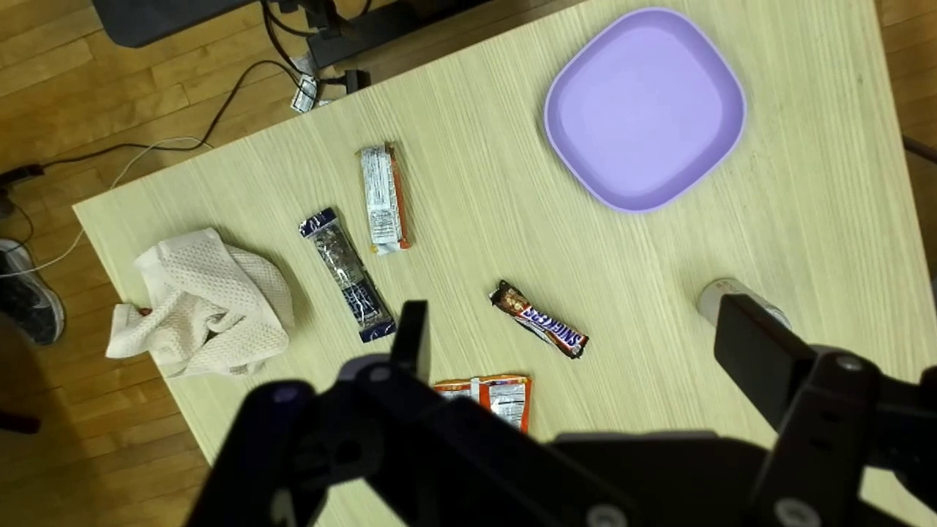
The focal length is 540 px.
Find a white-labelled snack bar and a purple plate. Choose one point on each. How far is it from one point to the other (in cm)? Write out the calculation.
White-labelled snack bar: at (381, 197), depth ≈ 59.2 cm
Purple plate: at (647, 109), depth ≈ 57.6 cm
Offset across the image ≈ 30.2 cm
Depth offset = 59.2 - 57.6 = 1.6 cm
Straight-line distance = √(offset across the image² + depth offset²) = √(30.2² + 1.6²) = 30.2 cm
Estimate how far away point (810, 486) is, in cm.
7.3
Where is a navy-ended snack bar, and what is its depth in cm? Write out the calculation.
Location: (348, 274)
Opposite edges: (314, 215), (381, 337)
Size in the image = √((381 - 314)² + (337 - 215)²) = 139 px
Actual size ≈ 16.4 cm
Depth = focal length × actual size / size in the image = 540 × 16.4 / 139 = 63.7 cm
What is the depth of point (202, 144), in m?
1.347
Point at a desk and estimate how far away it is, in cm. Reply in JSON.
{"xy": [476, 182], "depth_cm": 60.9}
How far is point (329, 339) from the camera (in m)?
0.664
